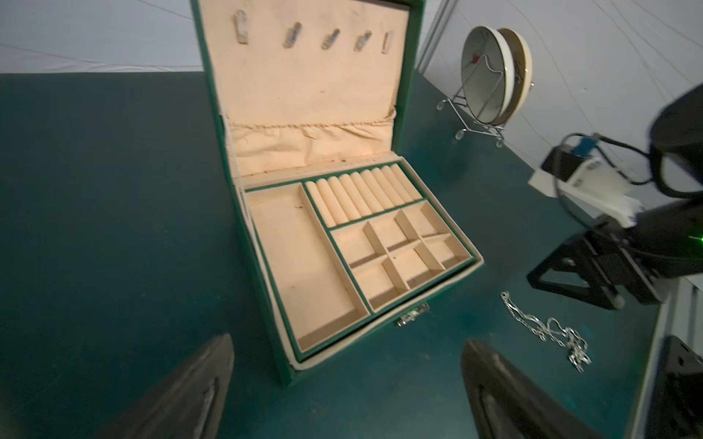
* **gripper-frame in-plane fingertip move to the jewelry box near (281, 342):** 1.9 inches left / 2.7 inches down
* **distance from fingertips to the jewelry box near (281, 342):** 4.0 inches
